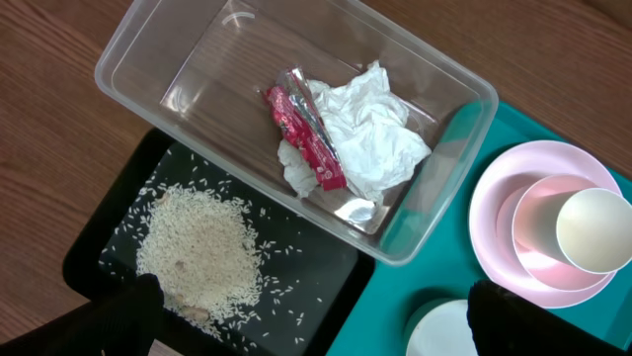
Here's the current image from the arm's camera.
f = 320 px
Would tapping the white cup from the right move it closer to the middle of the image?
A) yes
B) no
A) yes

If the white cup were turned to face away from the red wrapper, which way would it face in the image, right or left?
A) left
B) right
B) right

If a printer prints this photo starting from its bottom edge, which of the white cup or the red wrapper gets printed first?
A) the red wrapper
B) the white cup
B) the white cup

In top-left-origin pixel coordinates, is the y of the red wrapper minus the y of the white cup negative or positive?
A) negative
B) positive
A) negative

